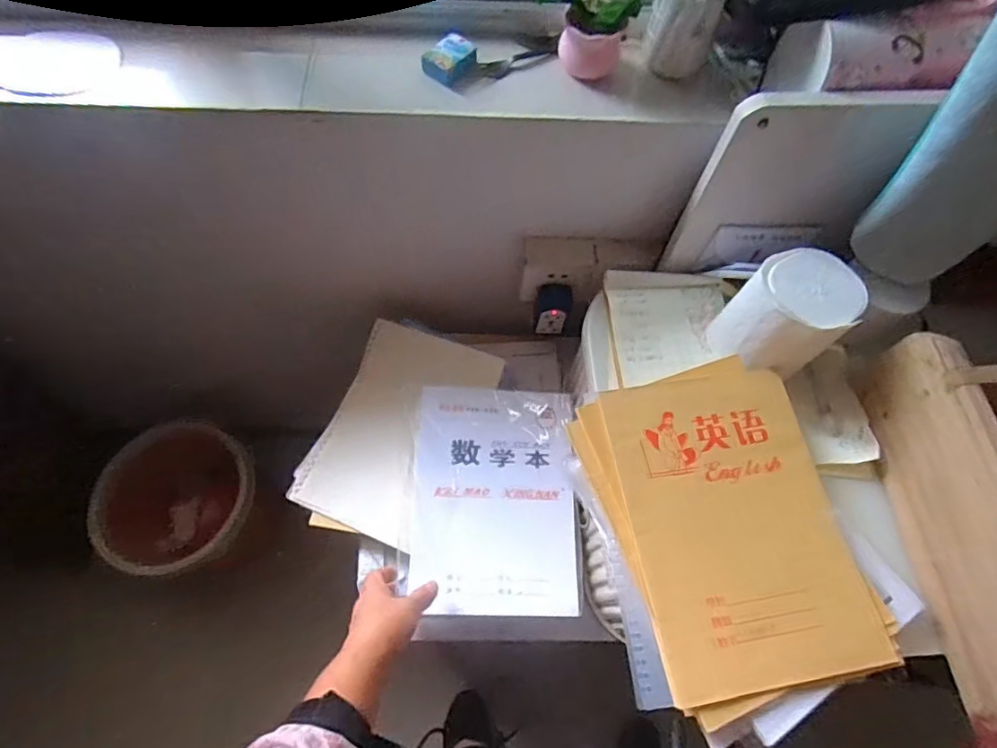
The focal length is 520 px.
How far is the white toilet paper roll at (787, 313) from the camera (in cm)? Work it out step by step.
Opposite edges: (721, 357), (827, 252)
Actual span ≈ 14.5 cm
Apparent span = √((827 - 721)² + (357 - 252)²) = 149 px
Depth = focal length · actual span / apparent span = 520 · 14.5 / 149 = 50.6 cm
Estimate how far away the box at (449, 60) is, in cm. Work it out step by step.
Opposite edges: (429, 77), (472, 42)
Actual span ≈ 5.1 cm
Apparent span = √((472 - 429)² + (77 - 42)²) = 55 px
Depth = focal length · actual span / apparent span = 520 · 5.1 / 55 = 48.2 cm
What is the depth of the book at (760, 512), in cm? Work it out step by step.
Opposite edges: (687, 370), (789, 687)
Actual span ≈ 29.1 cm
Apparent span = √((789 - 687)² + (687 - 370)²) = 333 px
Depth = focal length · actual span / apparent span = 520 · 29.1 / 333 = 45.4 cm
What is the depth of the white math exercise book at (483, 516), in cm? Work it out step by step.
Opposite edges: (494, 388), (494, 616)
Actual span ≈ 26.4 cm
Apparent span = 616 - 388 = 228 px
Depth = focal length · actual span / apparent span = 520 · 26.4 / 228 = 60.2 cm
